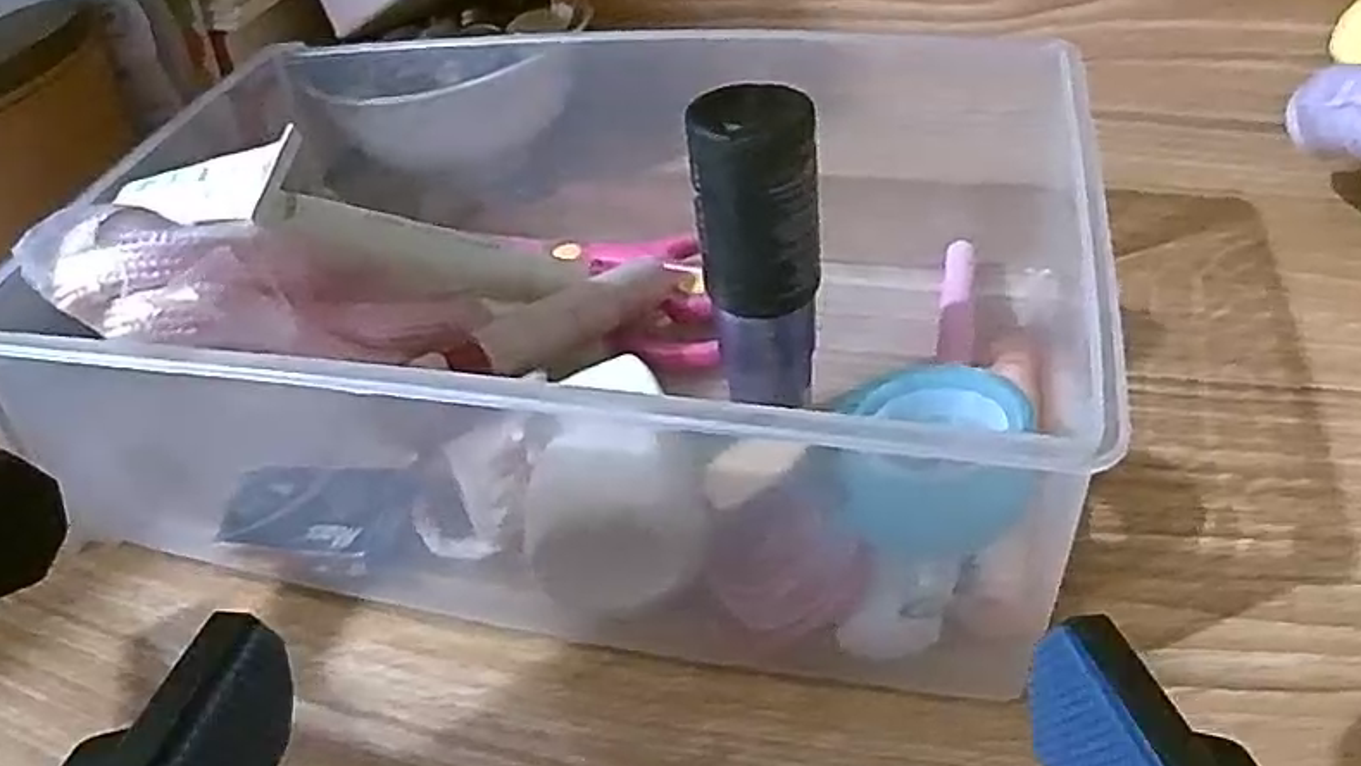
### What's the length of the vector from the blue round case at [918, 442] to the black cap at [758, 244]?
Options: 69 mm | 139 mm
69 mm

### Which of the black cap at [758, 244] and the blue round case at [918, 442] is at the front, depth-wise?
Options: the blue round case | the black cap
the blue round case

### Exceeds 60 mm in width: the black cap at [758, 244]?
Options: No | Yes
No

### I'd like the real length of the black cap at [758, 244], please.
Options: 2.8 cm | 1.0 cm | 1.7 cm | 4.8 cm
4.8 cm

